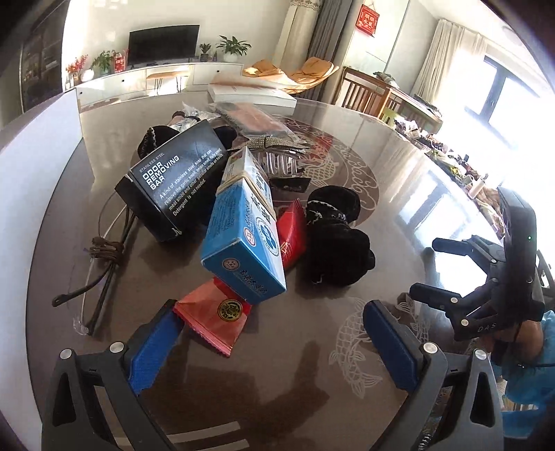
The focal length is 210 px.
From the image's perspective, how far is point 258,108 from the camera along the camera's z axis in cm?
42.2

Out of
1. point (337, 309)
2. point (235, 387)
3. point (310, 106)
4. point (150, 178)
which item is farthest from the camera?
point (310, 106)

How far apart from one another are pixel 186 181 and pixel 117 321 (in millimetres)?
119

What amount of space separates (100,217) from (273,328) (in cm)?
19.1

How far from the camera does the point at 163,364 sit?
0.349 feet

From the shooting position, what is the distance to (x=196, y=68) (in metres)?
1.862

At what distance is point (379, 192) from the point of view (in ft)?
0.957

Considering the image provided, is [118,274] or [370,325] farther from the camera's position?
[118,274]

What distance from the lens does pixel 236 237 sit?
8.9cm

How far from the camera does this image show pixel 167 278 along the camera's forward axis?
0.472ft

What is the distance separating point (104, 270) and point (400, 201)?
1.270ft

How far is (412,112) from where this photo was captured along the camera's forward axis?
7.673 ft

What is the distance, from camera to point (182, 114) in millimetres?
271

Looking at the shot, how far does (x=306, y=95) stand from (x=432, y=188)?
242.0cm

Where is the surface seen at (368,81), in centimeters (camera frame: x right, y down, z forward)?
(105.3, -173.6, 167.1)

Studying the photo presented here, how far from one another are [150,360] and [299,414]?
3.89 inches

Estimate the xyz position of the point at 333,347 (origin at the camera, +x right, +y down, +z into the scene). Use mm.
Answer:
(45, 78, 138)

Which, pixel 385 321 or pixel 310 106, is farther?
pixel 310 106

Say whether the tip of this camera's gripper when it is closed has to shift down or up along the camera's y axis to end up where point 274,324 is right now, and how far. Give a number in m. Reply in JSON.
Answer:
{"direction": "down", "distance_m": 0.024}

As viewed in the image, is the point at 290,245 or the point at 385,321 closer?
the point at 385,321

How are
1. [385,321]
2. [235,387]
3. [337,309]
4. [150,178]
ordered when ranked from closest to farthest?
[385,321], [235,387], [150,178], [337,309]

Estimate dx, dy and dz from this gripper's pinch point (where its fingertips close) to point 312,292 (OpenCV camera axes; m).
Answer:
(0.032, 0.006, 0.033)

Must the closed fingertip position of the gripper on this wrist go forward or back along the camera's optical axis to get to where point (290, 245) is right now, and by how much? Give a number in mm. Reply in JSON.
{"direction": "forward", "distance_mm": 24}

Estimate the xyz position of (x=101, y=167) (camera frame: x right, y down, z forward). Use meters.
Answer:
(-0.225, -0.097, 0.204)

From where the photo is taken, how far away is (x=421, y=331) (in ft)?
0.515

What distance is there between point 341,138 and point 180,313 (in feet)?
1.460

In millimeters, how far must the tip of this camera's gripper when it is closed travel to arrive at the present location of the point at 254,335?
31
